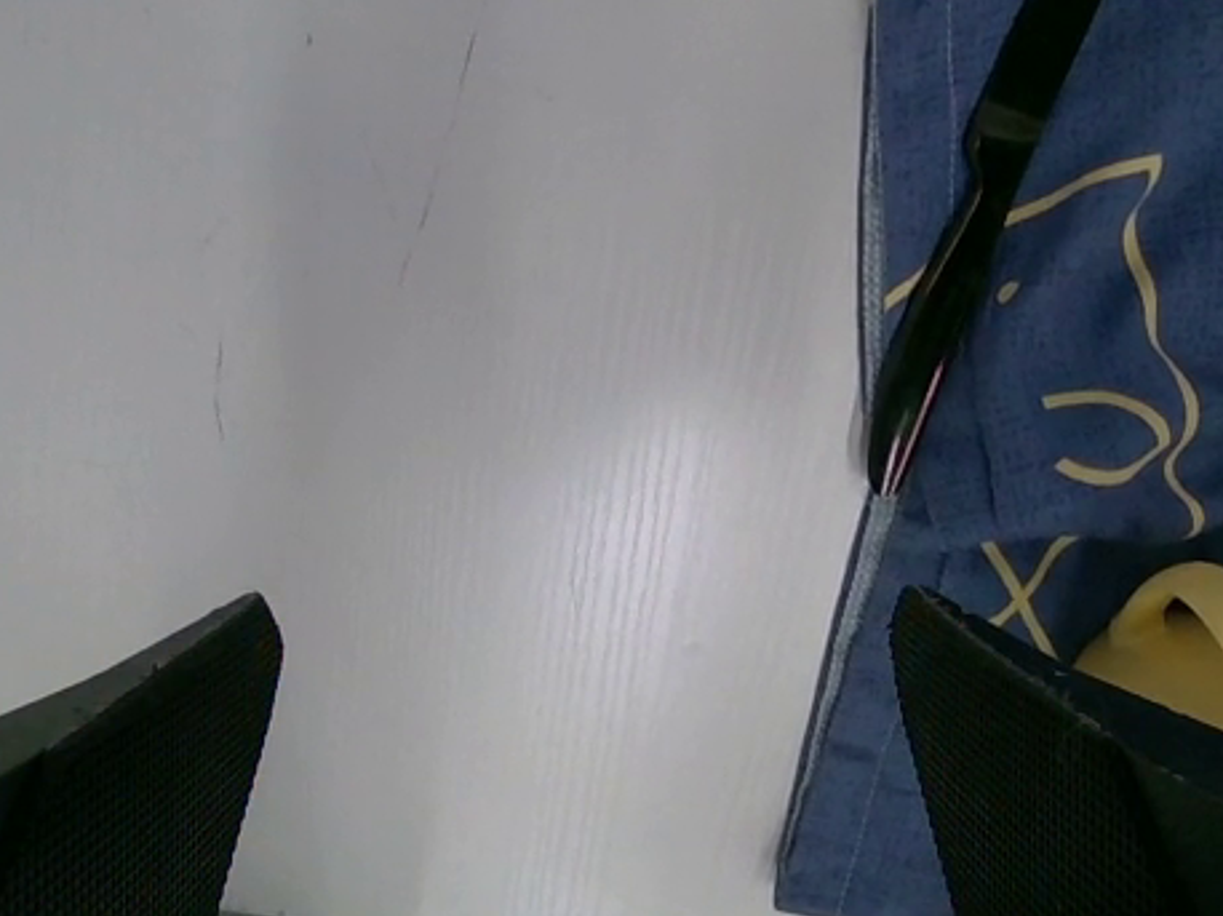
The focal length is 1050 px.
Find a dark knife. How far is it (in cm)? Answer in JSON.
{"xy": [1050, 25], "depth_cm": 26.9}
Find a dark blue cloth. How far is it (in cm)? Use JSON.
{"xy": [1146, 369], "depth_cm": 28.5}
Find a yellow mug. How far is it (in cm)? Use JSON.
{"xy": [1210, 658], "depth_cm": 26.5}
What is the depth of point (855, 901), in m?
0.347
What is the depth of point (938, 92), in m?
0.274
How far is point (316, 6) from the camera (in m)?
0.283
